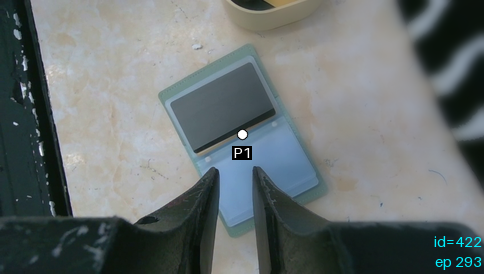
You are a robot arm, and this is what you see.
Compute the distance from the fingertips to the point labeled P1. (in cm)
Around 8.5 centimetres.
